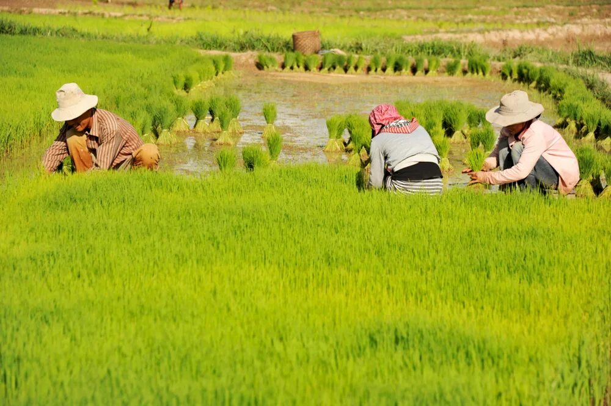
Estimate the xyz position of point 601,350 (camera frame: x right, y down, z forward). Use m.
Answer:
(1.08, 0.54, 5.78)

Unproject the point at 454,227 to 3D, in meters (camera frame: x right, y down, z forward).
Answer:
(0.85, 0.14, 8.98)

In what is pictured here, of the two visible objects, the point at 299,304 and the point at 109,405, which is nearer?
the point at 109,405

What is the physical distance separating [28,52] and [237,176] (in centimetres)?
1511

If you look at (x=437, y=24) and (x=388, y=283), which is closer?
(x=388, y=283)

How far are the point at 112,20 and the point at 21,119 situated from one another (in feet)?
98.2

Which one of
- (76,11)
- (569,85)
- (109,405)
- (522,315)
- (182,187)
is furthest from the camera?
(76,11)

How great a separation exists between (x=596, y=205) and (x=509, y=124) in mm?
768

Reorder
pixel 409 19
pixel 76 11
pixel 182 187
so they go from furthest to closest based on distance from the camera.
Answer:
pixel 409 19 > pixel 76 11 > pixel 182 187

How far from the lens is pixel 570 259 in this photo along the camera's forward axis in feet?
25.4

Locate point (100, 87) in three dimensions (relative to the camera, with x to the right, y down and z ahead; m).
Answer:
(-2.52, -1.43, 19.45)

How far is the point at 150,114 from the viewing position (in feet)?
55.3

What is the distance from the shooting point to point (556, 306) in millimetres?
6582

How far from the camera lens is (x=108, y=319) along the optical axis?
605 centimetres

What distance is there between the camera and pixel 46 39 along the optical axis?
1244 inches

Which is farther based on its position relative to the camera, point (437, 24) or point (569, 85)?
point (437, 24)

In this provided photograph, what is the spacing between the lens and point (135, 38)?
36.8 metres

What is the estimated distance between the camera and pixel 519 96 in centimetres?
1018

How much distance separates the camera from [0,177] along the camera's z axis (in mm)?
12906

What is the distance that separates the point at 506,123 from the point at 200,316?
4.40 m

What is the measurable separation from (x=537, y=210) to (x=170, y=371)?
4981mm

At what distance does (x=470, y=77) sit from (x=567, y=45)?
22.8 meters

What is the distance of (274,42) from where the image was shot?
119ft
